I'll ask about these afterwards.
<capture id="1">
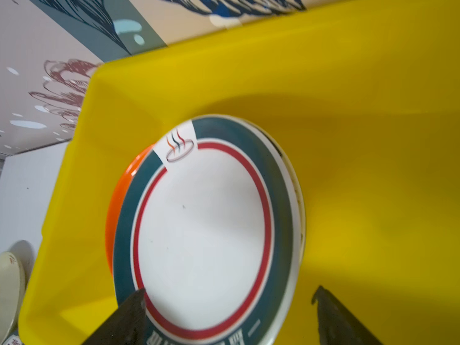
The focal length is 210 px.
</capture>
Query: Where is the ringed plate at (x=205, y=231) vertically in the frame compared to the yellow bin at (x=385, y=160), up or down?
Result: down
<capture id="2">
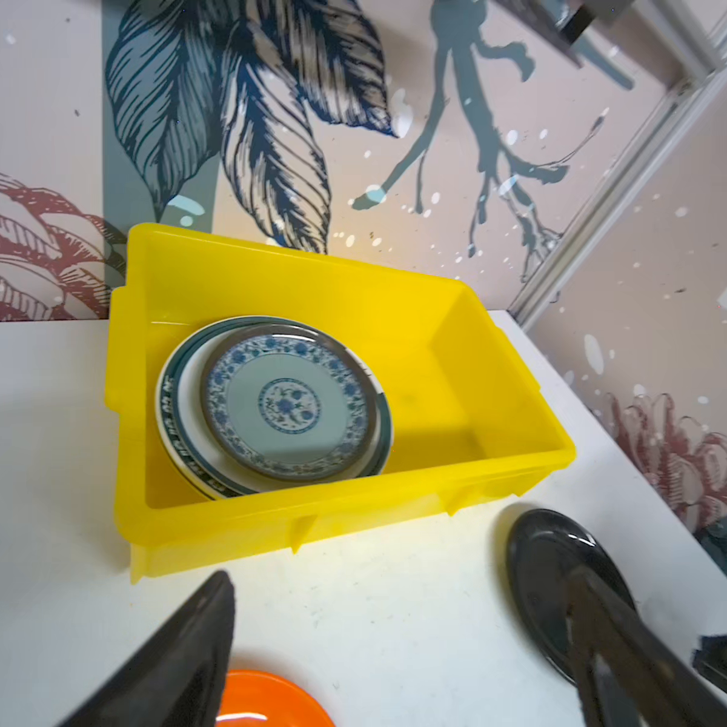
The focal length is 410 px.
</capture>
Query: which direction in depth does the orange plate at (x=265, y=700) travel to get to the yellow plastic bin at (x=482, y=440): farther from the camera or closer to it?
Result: farther
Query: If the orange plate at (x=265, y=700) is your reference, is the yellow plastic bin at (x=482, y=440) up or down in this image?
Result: up
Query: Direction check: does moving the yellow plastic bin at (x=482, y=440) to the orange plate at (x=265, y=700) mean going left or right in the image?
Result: left
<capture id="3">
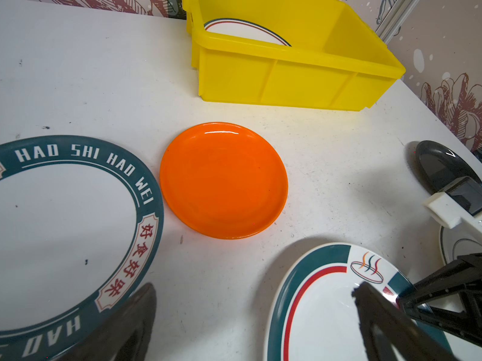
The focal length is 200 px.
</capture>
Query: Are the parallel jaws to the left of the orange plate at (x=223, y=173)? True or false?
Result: False.
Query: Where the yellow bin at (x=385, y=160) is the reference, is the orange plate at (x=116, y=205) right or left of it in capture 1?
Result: left
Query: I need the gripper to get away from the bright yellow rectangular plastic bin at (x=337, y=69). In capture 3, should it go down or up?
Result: down
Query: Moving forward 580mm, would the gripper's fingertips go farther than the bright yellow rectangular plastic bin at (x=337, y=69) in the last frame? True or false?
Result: True.
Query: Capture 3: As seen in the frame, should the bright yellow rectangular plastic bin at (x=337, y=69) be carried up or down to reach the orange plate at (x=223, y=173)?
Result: down
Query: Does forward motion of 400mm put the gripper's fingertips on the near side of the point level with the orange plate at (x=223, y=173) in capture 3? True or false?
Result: False.
